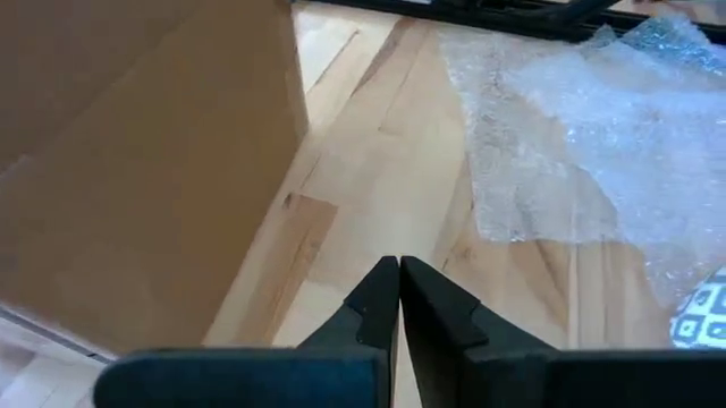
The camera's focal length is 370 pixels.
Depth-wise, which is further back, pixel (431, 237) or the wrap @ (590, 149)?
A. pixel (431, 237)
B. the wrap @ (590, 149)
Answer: B
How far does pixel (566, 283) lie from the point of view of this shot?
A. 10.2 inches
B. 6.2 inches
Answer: A
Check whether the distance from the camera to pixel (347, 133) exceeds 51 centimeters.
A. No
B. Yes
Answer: A
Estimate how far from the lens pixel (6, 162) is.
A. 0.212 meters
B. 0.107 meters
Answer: B
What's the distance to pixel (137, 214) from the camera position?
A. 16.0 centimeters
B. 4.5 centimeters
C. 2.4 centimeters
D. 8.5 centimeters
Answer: A
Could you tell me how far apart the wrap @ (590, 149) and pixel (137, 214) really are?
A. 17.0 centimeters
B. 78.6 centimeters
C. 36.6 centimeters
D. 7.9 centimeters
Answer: C
